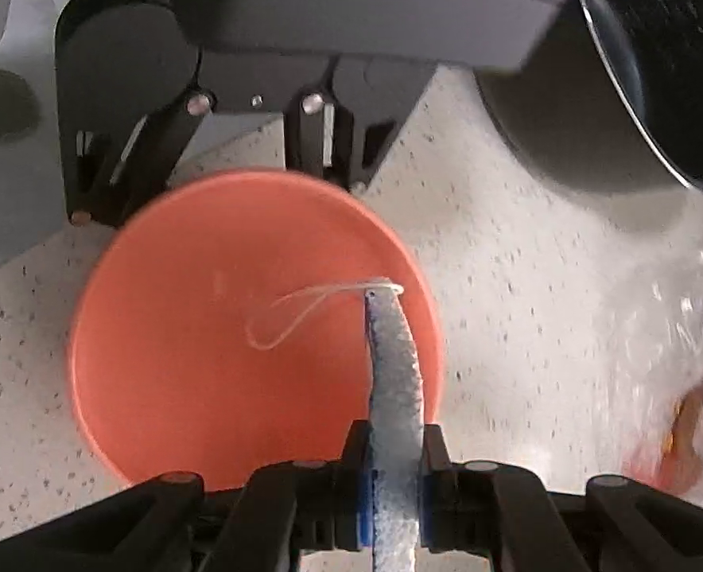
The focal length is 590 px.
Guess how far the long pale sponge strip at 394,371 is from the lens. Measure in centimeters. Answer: Roughly 12.5 centimeters.
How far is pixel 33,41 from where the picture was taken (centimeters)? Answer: About 91.2 centimeters from the camera.
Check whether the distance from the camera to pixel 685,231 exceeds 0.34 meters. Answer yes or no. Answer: yes
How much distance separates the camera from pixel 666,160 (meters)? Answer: Estimated at 0.274 meters.
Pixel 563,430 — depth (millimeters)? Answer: Roughly 387 millimeters.
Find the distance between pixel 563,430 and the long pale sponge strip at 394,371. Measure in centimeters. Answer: Just about 30.7 centimeters.
